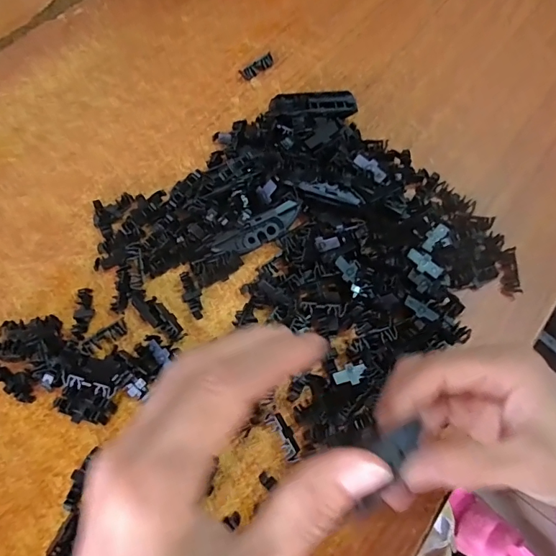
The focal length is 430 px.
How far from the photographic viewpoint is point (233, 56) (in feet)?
1.324

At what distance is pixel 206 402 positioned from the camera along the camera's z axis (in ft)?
0.436

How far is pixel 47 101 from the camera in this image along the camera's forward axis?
376 mm

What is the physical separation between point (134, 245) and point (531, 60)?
400 millimetres

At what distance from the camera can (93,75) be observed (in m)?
0.388

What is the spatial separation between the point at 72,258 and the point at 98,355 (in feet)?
0.260

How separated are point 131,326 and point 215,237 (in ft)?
0.279

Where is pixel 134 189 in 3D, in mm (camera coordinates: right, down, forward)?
(-114, -70, 344)

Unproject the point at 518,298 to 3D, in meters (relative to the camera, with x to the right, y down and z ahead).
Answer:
(0.176, 0.015, 0.319)

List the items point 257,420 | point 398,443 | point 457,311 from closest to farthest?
point 398,443 < point 257,420 < point 457,311

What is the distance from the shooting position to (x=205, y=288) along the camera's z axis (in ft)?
1.034

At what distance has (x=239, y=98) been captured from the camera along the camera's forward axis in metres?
0.384

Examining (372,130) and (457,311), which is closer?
(457,311)

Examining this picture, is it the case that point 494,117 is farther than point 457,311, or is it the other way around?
point 494,117

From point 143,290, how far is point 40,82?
0.228m

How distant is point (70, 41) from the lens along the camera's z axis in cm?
40.4

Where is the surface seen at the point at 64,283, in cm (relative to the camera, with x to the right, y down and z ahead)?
(-15.4, 0.4, 31.3)

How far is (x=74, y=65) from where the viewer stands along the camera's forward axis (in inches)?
15.44

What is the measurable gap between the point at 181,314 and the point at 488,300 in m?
0.223

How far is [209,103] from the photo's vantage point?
381 millimetres

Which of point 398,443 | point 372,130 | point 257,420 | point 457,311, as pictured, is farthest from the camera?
point 372,130

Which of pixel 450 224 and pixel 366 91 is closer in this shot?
pixel 450 224

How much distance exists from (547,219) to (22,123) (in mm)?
439
